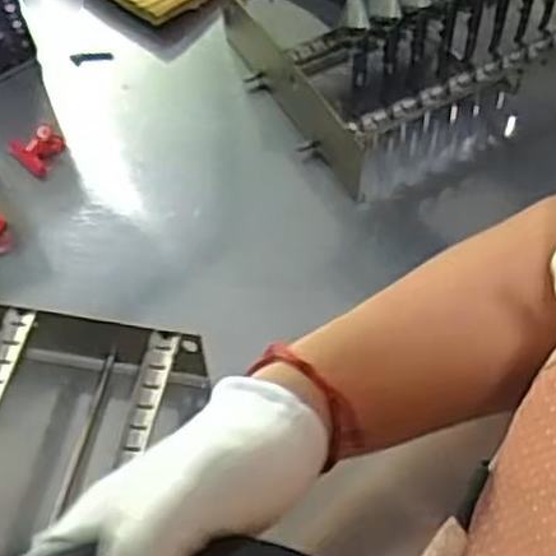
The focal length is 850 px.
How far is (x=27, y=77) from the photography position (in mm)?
707

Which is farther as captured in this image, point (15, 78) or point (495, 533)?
point (15, 78)

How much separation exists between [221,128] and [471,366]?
36.9cm

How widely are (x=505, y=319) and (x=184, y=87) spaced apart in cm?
40.6

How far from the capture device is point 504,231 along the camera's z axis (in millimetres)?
423

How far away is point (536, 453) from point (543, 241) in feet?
0.46

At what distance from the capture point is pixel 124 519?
0.901 ft

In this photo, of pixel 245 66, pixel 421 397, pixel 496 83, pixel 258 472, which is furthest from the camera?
pixel 245 66

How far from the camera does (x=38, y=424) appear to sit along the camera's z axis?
60.5cm

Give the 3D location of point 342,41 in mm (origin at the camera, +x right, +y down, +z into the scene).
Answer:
(49, -179, 638)

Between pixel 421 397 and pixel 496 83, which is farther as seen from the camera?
pixel 496 83

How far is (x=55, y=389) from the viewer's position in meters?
0.60

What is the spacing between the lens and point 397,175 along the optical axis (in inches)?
26.44

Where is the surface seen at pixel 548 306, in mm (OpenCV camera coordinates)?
(126, 13, 391)

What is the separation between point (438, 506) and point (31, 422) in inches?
11.53

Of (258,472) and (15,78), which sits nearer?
(258,472)

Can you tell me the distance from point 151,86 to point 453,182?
0.26 meters

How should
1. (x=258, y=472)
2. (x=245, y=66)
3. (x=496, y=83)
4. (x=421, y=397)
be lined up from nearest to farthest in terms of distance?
1. (x=258, y=472)
2. (x=421, y=397)
3. (x=496, y=83)
4. (x=245, y=66)

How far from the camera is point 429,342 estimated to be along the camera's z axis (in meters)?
0.38

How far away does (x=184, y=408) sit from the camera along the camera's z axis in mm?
590

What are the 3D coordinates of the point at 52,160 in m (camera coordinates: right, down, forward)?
(-0.171, -0.090, 0.661)

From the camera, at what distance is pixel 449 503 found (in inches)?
24.36

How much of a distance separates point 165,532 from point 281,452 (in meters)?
0.05
